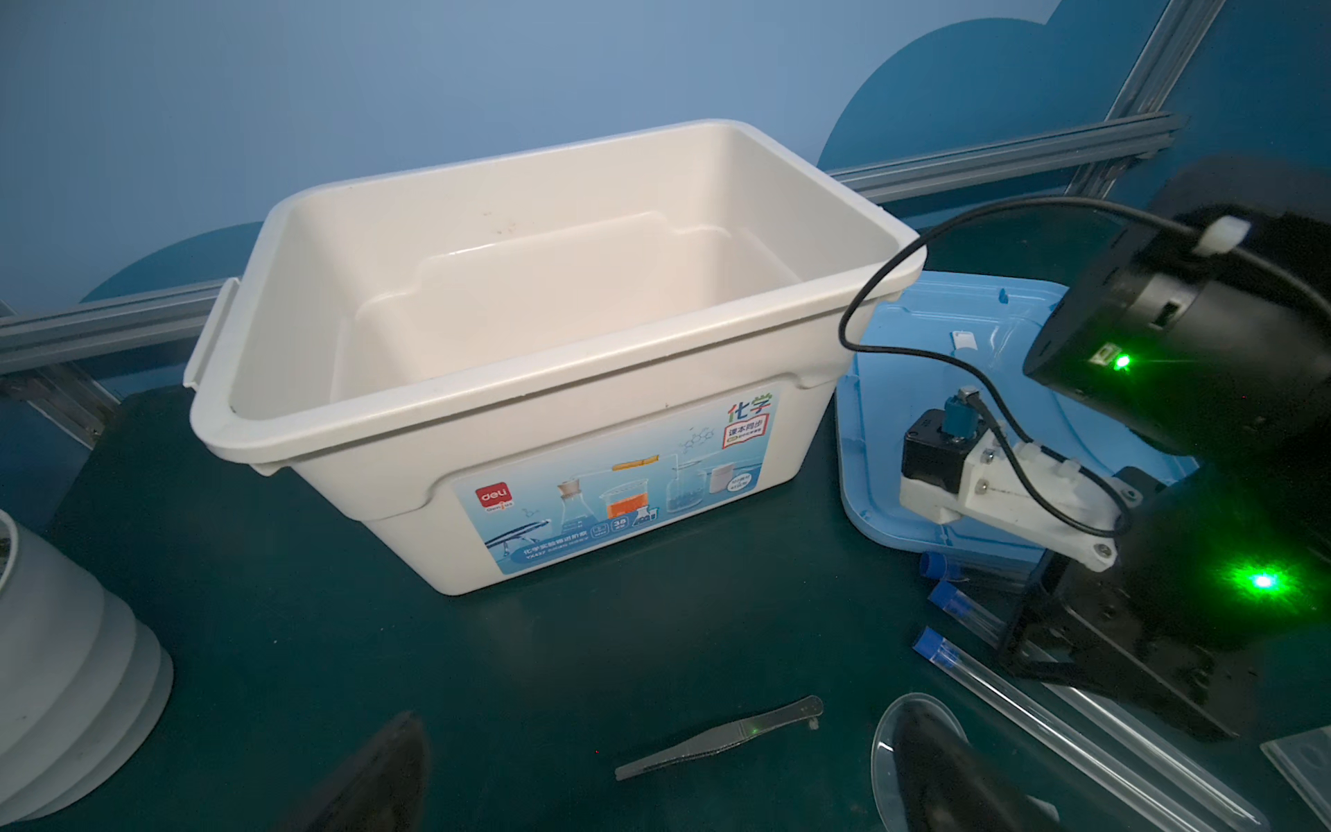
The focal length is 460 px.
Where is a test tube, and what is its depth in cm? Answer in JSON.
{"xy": [1130, 787], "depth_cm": 23.3}
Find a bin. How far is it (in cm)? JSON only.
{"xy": [487, 333], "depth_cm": 37.4}
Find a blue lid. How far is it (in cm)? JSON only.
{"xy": [968, 316], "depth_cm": 46.6}
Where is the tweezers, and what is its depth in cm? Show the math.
Pixel: (737, 732)
Edges: (615, 774), (823, 704)
Apparent size = sqrt((823 - 615)**2 + (774 - 704)**2) = 219 px
Physical size ~ 11.9 cm
Distance = focal length * physical size / apparent size = 460 * 11.9 / 219 = 25.0 cm
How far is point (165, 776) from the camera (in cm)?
25.2
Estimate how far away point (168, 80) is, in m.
0.33
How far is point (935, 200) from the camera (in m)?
0.57
